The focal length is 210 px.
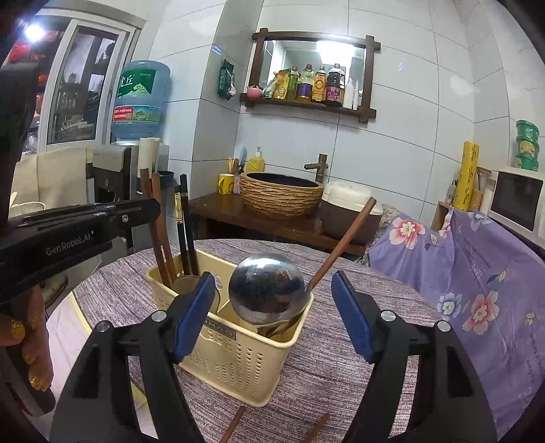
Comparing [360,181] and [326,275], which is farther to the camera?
[360,181]

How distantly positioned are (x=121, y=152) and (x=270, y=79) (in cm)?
92.1

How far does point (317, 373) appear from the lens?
230 mm

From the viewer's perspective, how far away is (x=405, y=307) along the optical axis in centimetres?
36.5

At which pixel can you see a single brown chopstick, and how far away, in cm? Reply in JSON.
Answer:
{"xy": [344, 239], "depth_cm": 17.2}

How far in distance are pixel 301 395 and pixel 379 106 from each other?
4.062 ft

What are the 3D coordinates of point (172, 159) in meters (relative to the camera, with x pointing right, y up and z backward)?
(-0.492, 0.297, -0.912)

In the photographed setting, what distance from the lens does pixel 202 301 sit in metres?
0.093

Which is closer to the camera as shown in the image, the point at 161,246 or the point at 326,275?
the point at 161,246

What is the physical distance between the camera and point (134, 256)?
414 mm

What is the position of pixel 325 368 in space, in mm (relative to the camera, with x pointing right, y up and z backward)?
(75, -212, -239)

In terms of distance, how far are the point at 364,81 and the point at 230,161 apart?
0.906m

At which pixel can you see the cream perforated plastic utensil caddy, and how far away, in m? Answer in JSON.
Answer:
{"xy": [235, 337], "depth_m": 0.135}

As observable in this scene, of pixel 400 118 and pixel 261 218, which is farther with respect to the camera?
pixel 400 118

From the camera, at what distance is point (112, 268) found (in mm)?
356

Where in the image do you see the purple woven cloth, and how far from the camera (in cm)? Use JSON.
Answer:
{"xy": [341, 368], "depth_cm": 23.8}

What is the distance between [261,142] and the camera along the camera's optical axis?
46.10 inches

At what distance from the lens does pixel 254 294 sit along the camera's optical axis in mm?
122

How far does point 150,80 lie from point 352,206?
977 mm

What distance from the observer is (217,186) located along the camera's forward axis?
45.11 inches
